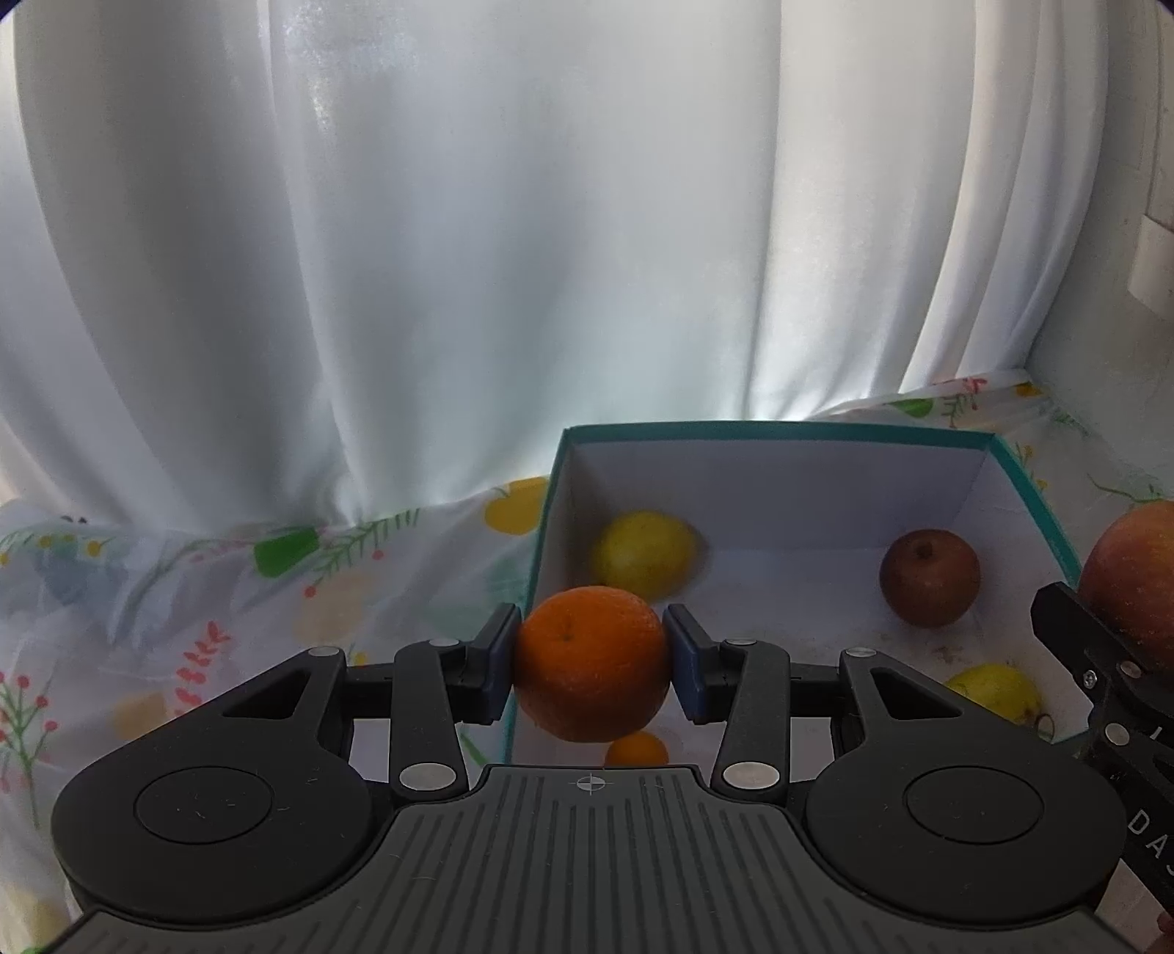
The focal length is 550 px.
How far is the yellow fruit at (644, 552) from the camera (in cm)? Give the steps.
Real size ≈ 5.9 cm
Edge pixels: (601, 537), (692, 570)
Size in pixels = √((692 − 601)² + (570 − 537)²) = 97 px
Distance from the camera = focal length × real size / size in pixels = 550 × 5.9 / 97 = 33.5 cm
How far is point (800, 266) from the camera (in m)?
0.359
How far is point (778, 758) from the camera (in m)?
0.064
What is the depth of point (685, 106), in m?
0.262
